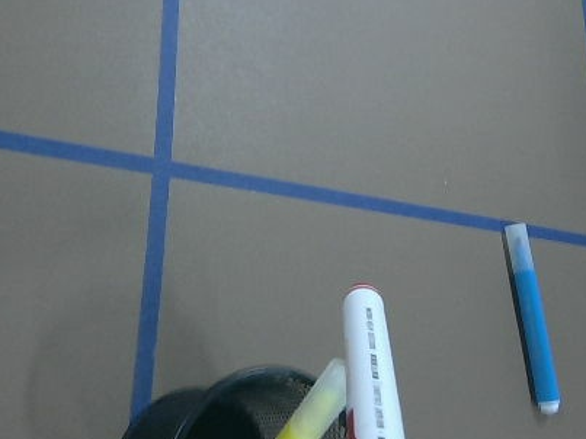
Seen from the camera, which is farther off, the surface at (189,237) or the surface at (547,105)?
surface at (547,105)
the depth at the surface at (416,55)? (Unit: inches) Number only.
20.1
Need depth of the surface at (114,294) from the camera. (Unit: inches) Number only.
14.4
